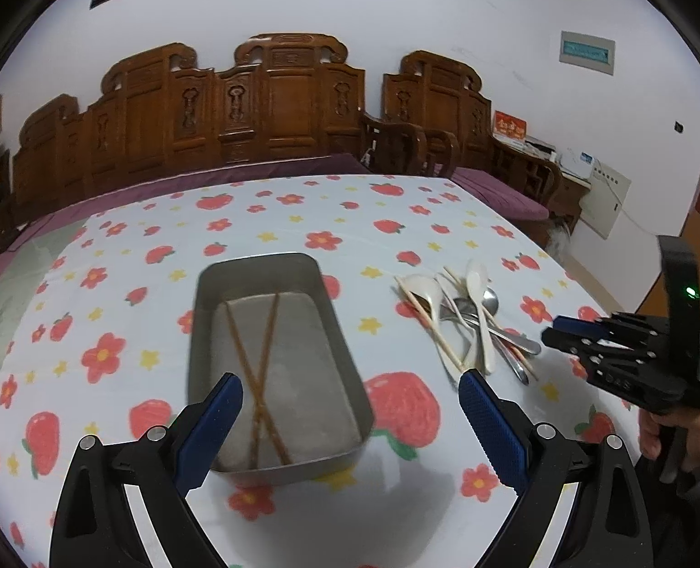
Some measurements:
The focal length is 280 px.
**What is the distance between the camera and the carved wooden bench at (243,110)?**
About 100.7 cm.

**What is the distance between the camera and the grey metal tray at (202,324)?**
About 23.0 cm.

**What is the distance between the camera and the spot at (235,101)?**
About 97.7 cm.

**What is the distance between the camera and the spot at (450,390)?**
About 23.8 cm.

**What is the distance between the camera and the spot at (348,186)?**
About 61.3 cm.

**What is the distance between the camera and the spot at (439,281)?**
About 35.4 cm.

